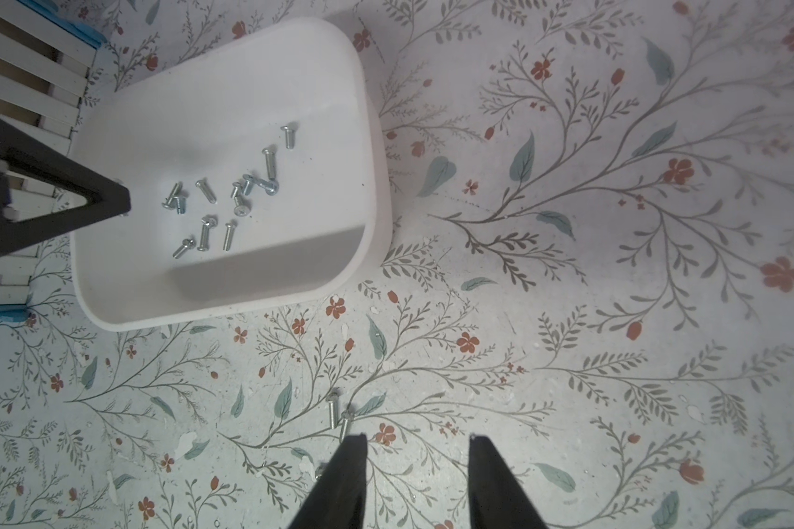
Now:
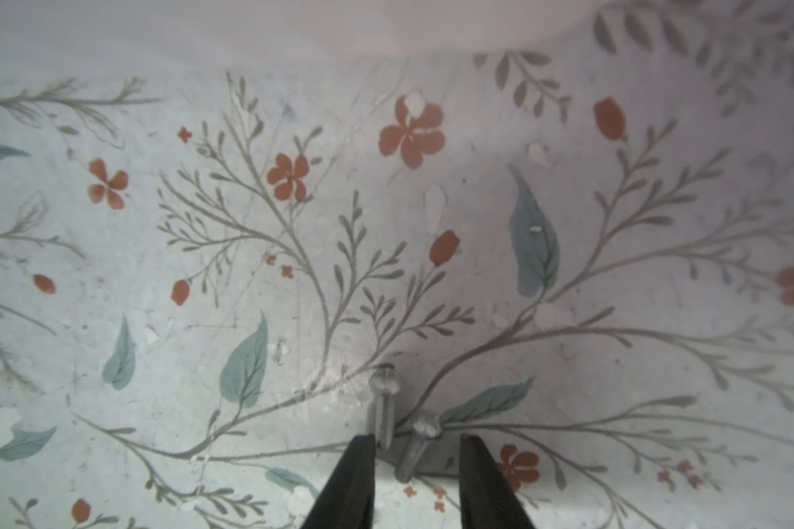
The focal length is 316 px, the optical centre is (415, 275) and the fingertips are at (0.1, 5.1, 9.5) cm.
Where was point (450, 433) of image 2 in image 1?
[359, 420]
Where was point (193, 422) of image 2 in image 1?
[263, 429]
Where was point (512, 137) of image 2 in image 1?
[365, 305]
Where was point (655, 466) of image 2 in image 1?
[437, 426]
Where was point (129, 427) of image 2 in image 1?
[238, 435]
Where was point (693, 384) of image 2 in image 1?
[441, 387]
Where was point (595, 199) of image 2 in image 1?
[393, 322]
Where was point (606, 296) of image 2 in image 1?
[404, 356]
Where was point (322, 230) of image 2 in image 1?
[309, 343]
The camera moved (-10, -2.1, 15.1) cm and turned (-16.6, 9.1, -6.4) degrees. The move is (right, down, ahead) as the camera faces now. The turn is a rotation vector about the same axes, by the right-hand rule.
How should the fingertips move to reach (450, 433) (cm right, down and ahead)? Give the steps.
Match in image 1: (359, 420)
Lens distortion: small
With the camera's turn undone = (359, 420) rotated by (16.6, -9.1, 6.4) degrees = (301, 314)
Disparity in x = 301 − 450 = -149 px
Pixels from centre = 301 − 415 = -114 px
Depth = (focal length × move right − pixels from centre × move ahead) ÷ disparity = (316 × (-10) − (-114) × 15.1) ÷ (-149) = (-3160 − (-1721.4)) ÷ (-149) = -1438.6 ÷ (-149) = 9.7 cm
Right of the camera ≈ 1.1 cm
Down from the camera ≈ 4.5 cm
Offset = (right, down, depth) − fingertips = (1.1, 4.5, 9.7) − (0.1, 5.1, 9.5) = (1.0, -0.6, 0.2) cm
Would closing now pinch that exact spot? yes
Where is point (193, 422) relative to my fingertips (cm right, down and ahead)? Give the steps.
Match in image 1: (263, 429)
Lens distortion: small, but non-square pixels can throw off triangulation
Depth by eye ≈ 10.9 cm
Right of the camera ≈ -7.7 cm
Down from the camera ≈ 4.7 cm
Offset = (right, down, depth) − fingertips = (-7.7, 4.7, 10.9) − (0.1, 5.1, 9.5) = (-7.8, -0.4, 1.4) cm
Would closing now pinch that exact spot? no
